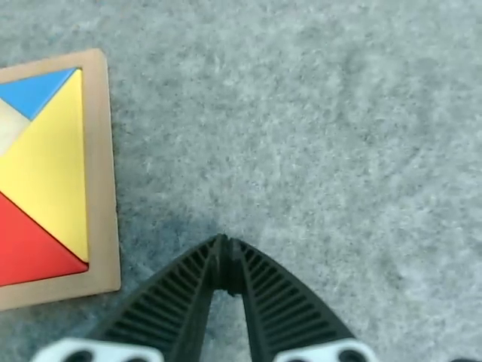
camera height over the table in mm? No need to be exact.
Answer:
148
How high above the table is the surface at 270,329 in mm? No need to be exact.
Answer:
55
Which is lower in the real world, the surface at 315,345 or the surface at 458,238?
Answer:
surface at 458,238
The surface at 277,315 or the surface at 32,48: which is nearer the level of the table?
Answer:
surface at 32,48
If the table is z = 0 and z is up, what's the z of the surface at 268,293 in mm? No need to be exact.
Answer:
46
